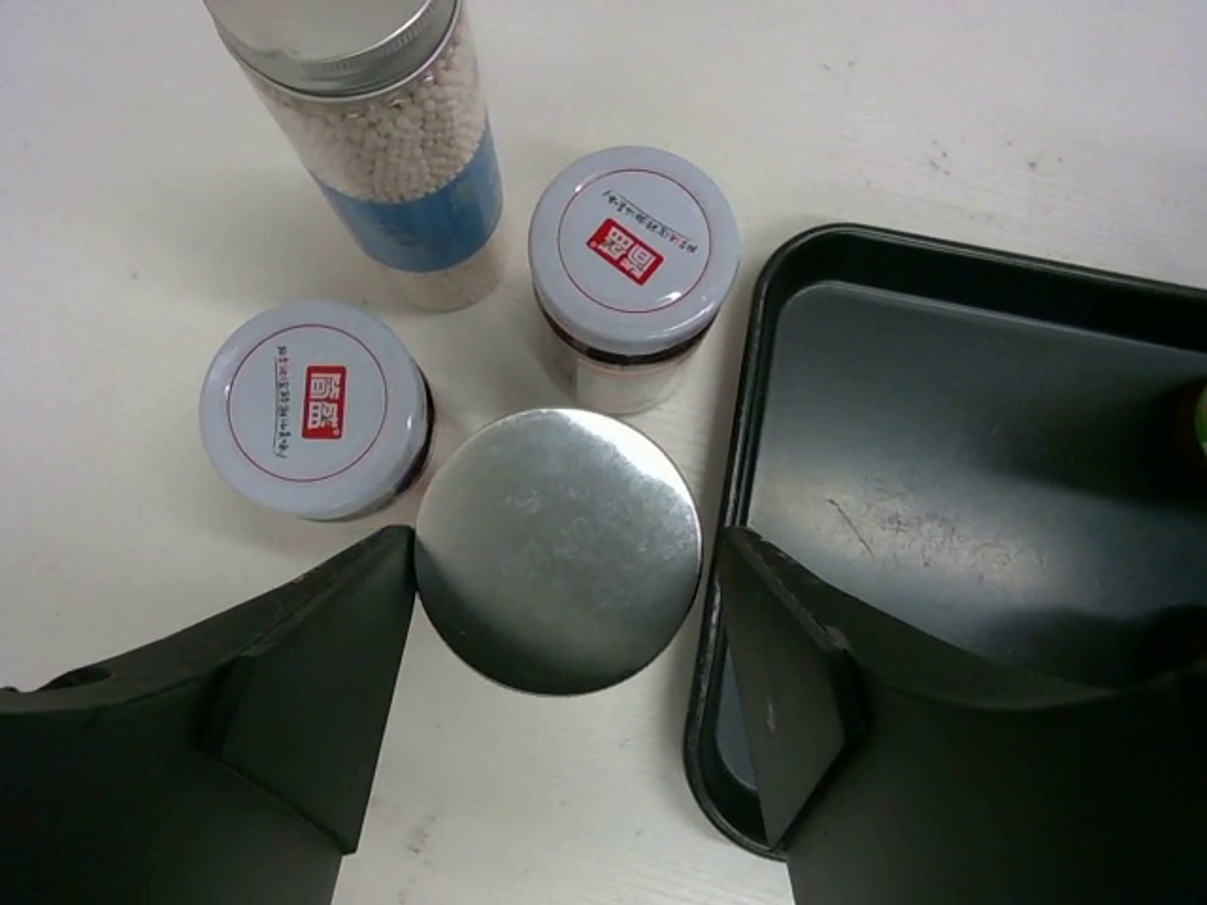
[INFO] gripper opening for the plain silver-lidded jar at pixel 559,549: 6 centimeters
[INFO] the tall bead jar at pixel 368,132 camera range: 18 centimeters
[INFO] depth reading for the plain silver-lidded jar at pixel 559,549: 15 centimeters
